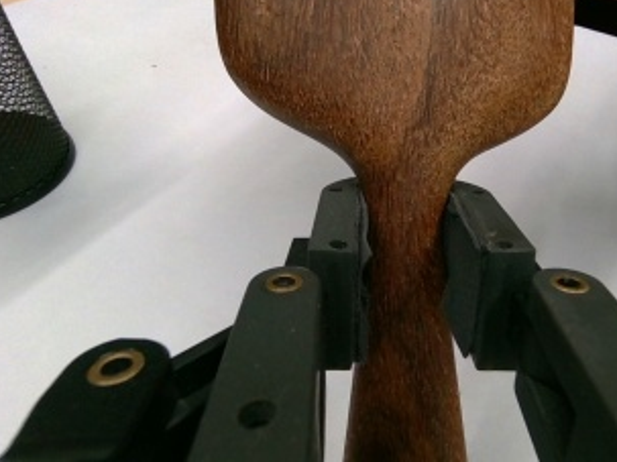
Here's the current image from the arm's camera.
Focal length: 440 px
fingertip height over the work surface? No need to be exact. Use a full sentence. The fingertips are 4 inches off the work surface.
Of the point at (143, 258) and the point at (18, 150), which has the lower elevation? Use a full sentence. Of the point at (143, 258) and the point at (18, 150), the point at (143, 258) is lower.
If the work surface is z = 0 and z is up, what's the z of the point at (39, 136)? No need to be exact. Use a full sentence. Measured up from the work surface, the point at (39, 136) is at 1 inch.
